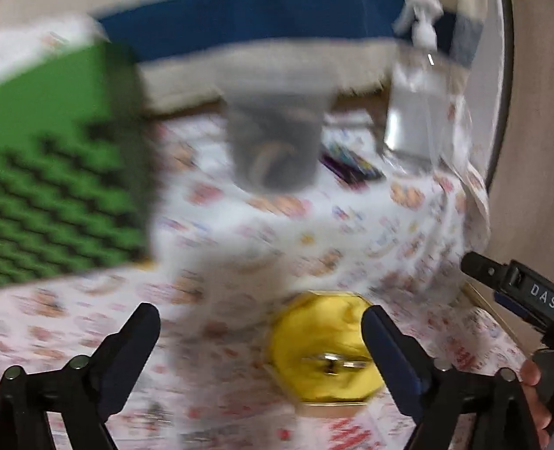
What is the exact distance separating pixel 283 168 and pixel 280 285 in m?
0.109

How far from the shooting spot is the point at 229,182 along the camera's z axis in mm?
230

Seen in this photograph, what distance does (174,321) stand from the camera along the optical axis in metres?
0.218

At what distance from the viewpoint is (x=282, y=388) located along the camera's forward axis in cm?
19.8

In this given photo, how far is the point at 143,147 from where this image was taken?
20.0 centimetres

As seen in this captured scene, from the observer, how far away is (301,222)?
0.209 metres

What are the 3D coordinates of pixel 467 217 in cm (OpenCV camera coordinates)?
(28.6, -1.3, 32.7)

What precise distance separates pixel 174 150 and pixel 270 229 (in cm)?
13.1

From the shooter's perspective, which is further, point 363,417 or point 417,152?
point 417,152

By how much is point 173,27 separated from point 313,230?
0.697 feet

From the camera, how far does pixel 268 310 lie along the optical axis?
0.260 meters

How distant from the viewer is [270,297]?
0.820 ft

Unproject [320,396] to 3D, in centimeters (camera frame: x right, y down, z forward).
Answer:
(3.7, 13.6, 18.0)

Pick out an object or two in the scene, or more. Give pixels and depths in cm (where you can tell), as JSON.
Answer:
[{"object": "green checkered box", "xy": [33, 176], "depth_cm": 9.2}, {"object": "small hexagonal gold box", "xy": [322, 360], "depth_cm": 22.2}, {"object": "clear pump bottle", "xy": [417, 89]}, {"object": "dark packet", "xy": [352, 167], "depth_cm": 25.0}, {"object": "clear cup", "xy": [273, 141]}]

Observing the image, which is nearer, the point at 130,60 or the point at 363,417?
the point at 130,60

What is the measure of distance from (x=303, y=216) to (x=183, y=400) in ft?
0.648

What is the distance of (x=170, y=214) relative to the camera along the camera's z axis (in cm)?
19.2
